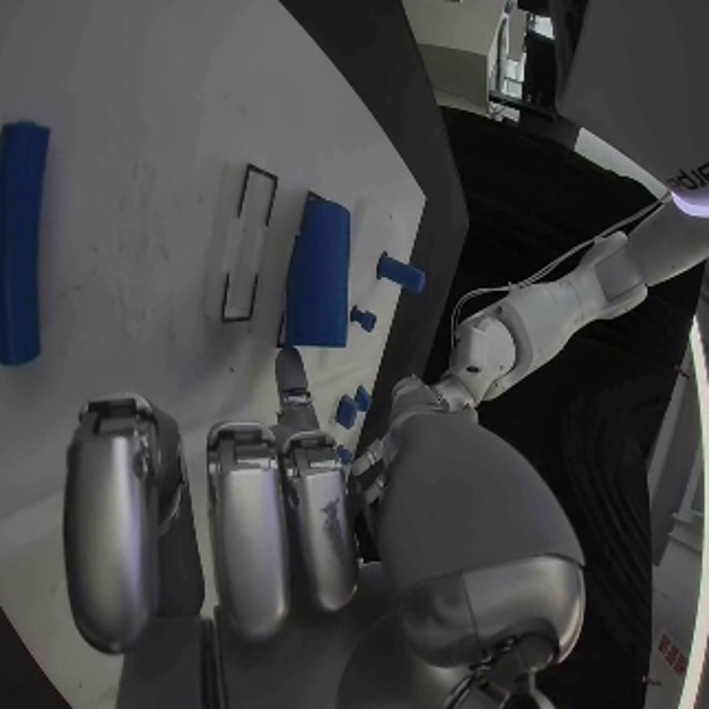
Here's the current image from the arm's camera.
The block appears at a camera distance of 5 inches.
